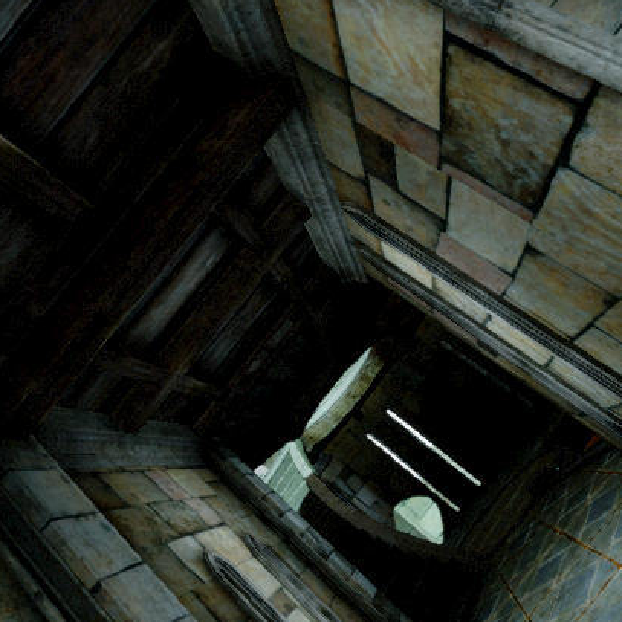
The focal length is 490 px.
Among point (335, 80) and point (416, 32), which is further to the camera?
point (335, 80)

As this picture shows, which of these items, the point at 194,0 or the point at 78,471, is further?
the point at 78,471

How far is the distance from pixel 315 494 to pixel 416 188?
26.9ft

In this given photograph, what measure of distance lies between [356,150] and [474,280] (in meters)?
1.41

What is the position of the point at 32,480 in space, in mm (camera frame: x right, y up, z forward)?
(-1737, -1067, 2921)

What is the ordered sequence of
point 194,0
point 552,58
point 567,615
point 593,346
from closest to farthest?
point 552,58, point 194,0, point 593,346, point 567,615

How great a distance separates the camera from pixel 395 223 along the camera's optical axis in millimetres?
4265

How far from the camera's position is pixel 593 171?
7.08ft

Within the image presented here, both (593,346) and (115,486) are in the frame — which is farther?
(115,486)

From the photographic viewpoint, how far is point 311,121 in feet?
12.3

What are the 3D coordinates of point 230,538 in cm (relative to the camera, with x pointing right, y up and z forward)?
(-81, -229, 465)

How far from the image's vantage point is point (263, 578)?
438cm

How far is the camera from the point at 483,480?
1332 centimetres

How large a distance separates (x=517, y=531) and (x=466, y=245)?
5840mm

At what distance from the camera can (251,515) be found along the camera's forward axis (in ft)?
18.5

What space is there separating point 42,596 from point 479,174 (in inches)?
127

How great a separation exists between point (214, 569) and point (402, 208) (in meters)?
3.26

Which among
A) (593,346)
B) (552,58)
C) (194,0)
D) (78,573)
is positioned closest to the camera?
(552,58)

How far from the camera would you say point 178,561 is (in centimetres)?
362

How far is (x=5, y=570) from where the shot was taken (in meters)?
2.40

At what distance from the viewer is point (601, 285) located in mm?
2818

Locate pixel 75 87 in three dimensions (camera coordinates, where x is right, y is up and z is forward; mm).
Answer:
(-1291, 1200, 2806)

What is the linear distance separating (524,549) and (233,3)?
6.93 meters
